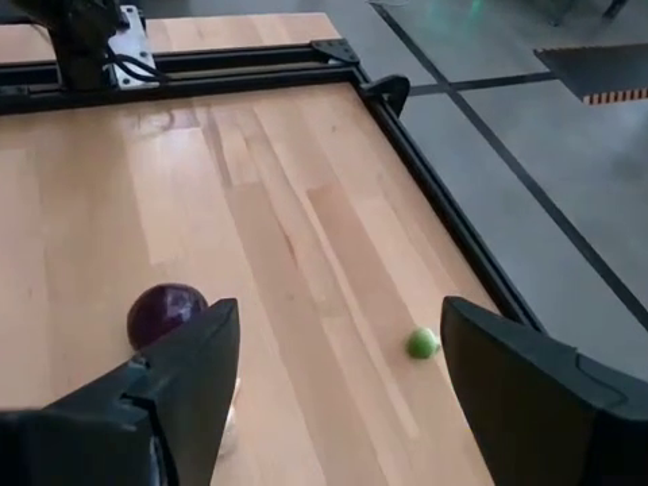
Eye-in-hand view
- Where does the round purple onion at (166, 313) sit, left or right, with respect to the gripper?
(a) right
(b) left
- (b) left
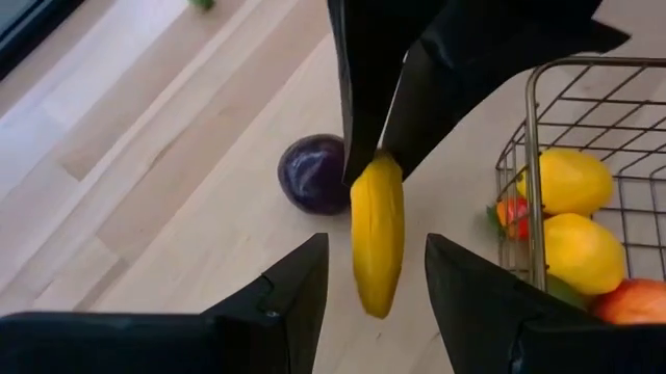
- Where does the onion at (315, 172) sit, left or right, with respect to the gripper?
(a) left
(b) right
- (a) left
